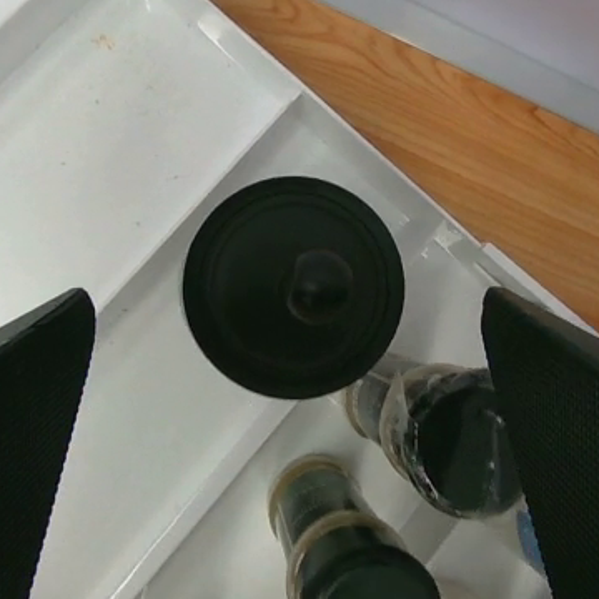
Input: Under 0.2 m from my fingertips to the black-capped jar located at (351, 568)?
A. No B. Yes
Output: B
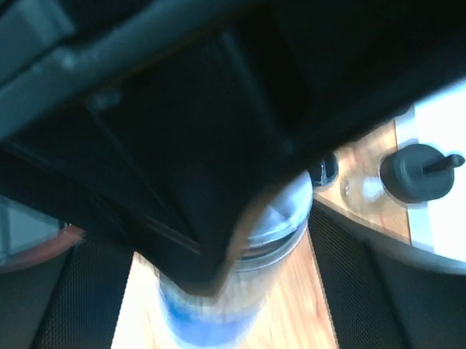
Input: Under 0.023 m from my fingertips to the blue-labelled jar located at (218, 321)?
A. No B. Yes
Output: A
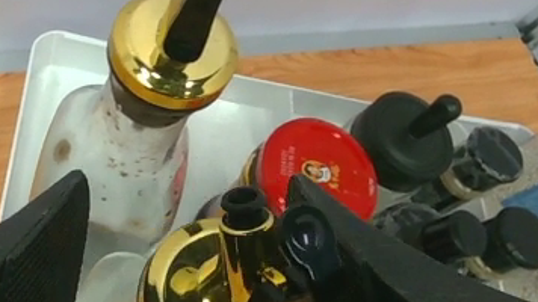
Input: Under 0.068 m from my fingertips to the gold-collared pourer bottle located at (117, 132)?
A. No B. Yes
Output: B
